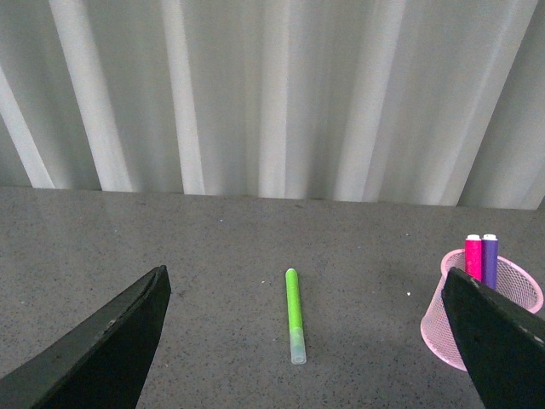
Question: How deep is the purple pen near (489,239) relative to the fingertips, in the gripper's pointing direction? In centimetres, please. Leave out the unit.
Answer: 20.5

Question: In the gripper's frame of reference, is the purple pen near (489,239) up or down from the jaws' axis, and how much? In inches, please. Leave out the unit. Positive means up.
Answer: -5.1

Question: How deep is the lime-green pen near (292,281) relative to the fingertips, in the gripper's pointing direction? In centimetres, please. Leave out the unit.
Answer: 26.5

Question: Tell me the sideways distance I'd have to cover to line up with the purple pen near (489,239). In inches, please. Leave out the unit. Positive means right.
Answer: 8.4

